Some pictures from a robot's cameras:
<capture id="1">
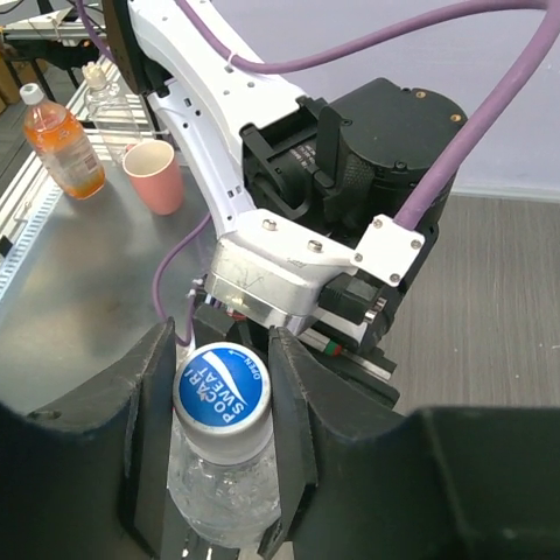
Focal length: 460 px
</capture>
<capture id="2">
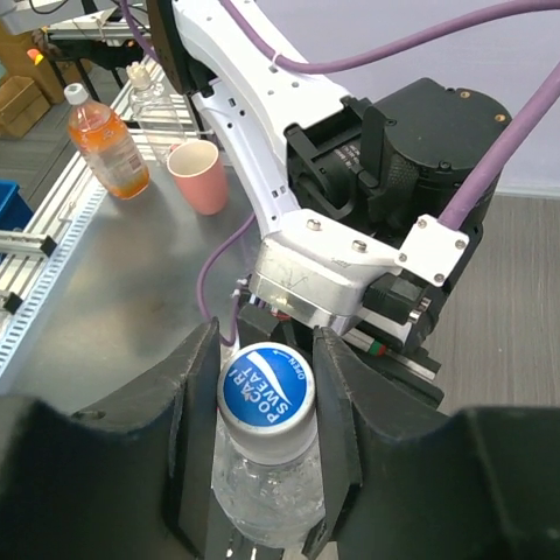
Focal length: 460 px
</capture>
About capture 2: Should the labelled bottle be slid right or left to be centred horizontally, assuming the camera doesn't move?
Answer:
right
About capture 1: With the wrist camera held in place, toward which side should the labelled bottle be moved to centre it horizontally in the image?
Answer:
right
